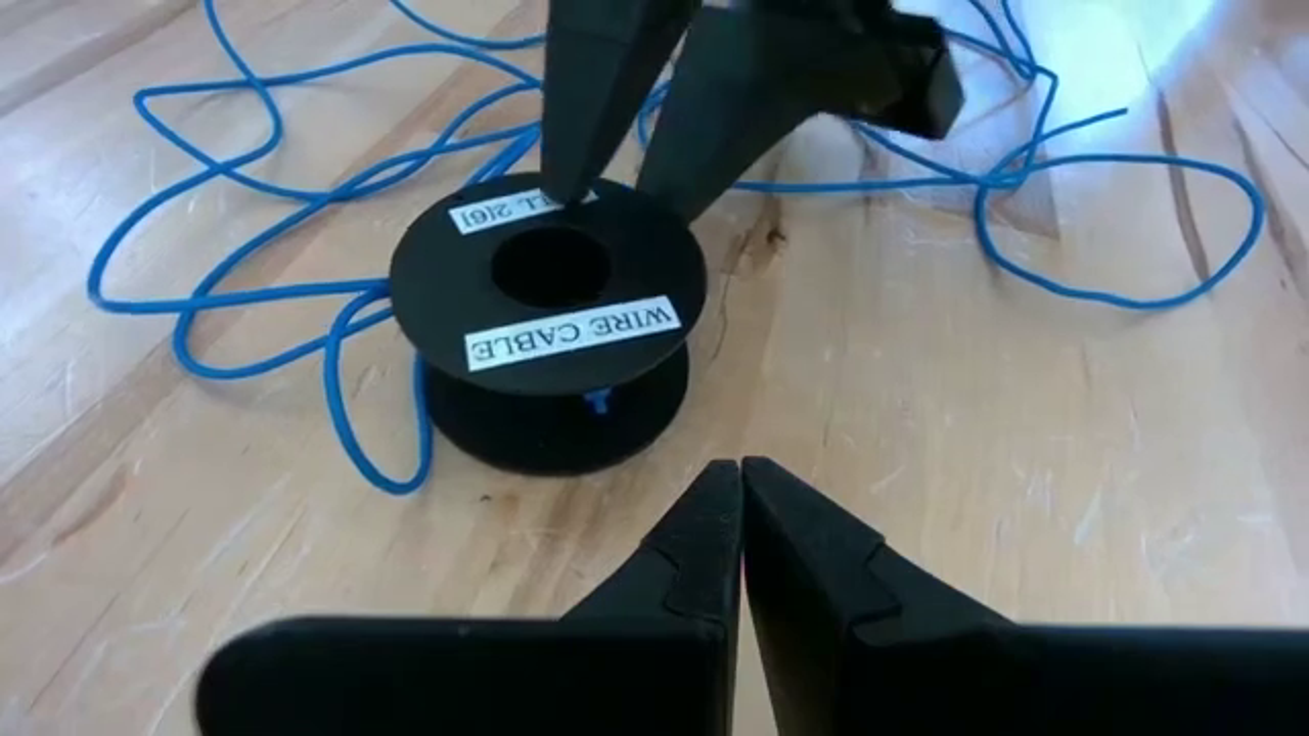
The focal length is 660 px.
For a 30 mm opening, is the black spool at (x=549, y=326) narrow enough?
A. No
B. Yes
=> A. No
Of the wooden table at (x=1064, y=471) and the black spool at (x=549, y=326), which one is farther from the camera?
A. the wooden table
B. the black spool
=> A. the wooden table
